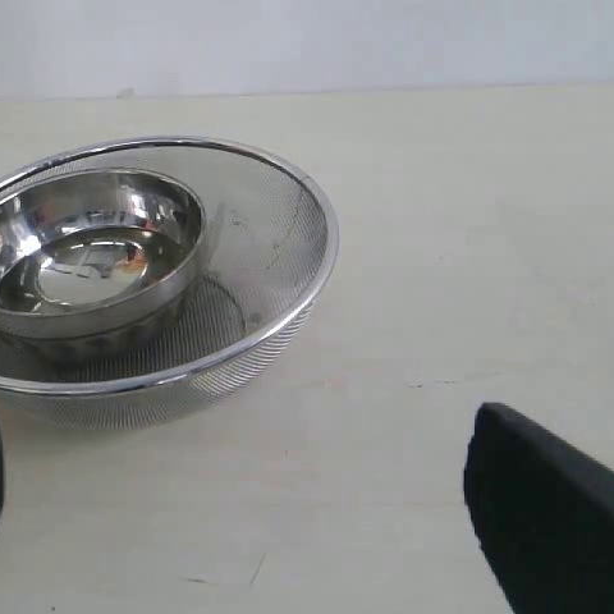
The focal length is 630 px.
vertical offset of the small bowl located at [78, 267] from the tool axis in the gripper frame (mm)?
down: 51 millimeters
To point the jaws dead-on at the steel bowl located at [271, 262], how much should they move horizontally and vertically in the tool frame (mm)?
right: 25 millimeters and down: 54 millimeters
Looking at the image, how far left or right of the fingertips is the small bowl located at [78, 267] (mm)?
left: 90 millimeters
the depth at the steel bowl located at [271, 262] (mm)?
387 millimeters
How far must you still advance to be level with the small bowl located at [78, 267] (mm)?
250 millimeters
